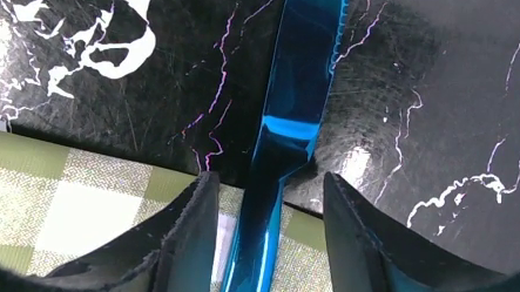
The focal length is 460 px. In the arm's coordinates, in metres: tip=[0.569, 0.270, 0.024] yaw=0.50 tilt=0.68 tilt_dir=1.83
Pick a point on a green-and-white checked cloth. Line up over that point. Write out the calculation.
Green-and-white checked cloth: pixel (20, 203)
Spot straight below the gripper: (266, 178)
Error right in the image ≈ -0.075 m
Error up in the image ≈ 0.000 m
Image right, in the arm's axes = (cos(yaw), sin(yaw)) = (cos(0.50), sin(0.50)) = (0.878, 0.479)
Image up, in the arm's axes = (-sin(yaw), cos(yaw)) = (-0.479, 0.878)
Move = error right × image right + error up × image up = -0.075 × (0.878, 0.479) + 0.000 × (-0.479, 0.878) = (-0.066, -0.036) m
Goal = tip + move = (0.569, 0.270) + (-0.066, -0.036) = (0.503, 0.234) m
Length of the move = √((-0.066)² + (-0.036)²) = 0.075 m
Lined up before the move (within 0.02 m)? 0.075 ≥ 0.02, so no
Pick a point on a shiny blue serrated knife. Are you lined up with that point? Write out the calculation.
Shiny blue serrated knife: pixel (312, 19)
Spot straight below the gripper: (266, 178)
Error right in the image ≈ 0.015 m
Error up in the image ≈ 0.052 m
Image right, in the arm's axes = (cos(yaw), sin(yaw)) = (cos(0.50), sin(0.50)) = (0.878, 0.479)
Image up, in the arm's axes = (-sin(yaw), cos(yaw)) = (-0.479, 0.878)
Move = error right × image right + error up × image up = 0.015 × (0.878, 0.479) + 0.052 × (-0.479, 0.878) = (-0.012, 0.053) m
Goal = tip + move = (0.569, 0.270) + (-0.012, 0.053) = (0.557, 0.323) m
Length of the move = √((-0.012)² + 0.053²) = 0.054 m
Lined up (within 0.02 m)? 0.054 ≥ 0.02, so no
